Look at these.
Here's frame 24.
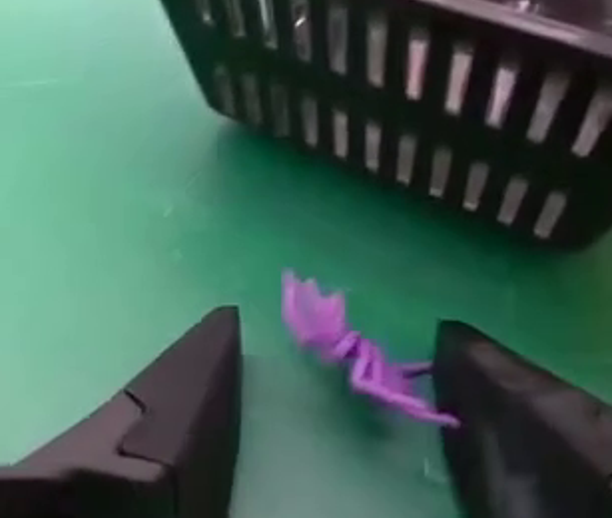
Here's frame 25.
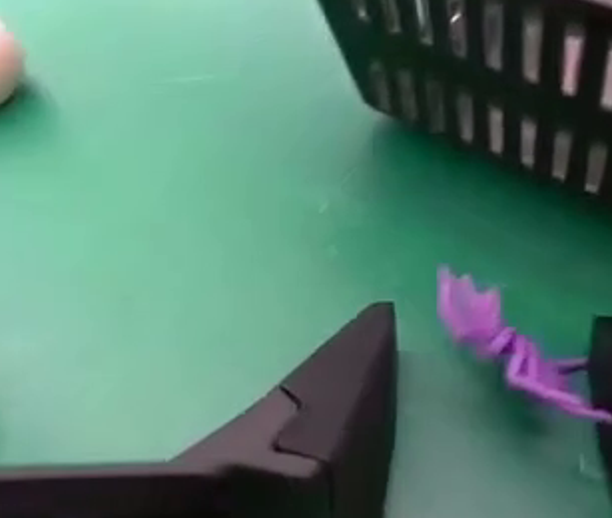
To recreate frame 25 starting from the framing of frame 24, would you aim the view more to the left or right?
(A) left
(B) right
A
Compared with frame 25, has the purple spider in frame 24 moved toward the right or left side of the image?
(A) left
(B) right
A
